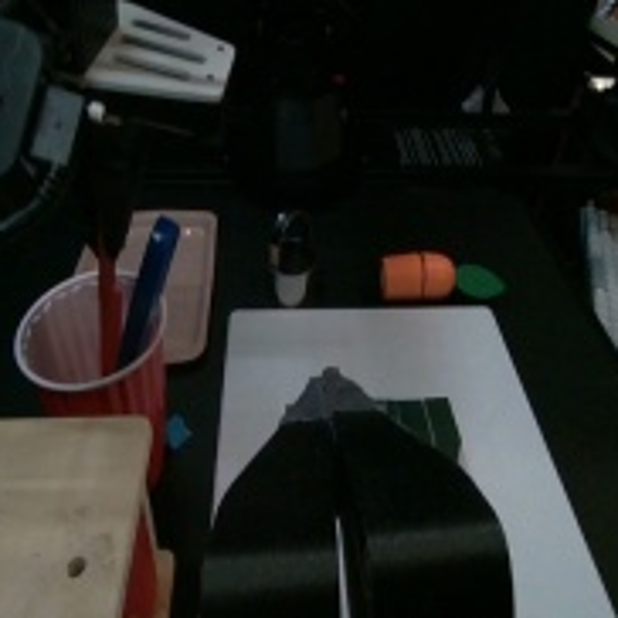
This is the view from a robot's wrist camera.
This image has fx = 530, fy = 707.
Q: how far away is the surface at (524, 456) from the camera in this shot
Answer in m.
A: about 0.431 m
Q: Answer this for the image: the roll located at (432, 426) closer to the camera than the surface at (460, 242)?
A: yes
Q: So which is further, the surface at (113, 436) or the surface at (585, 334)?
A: the surface at (585, 334)
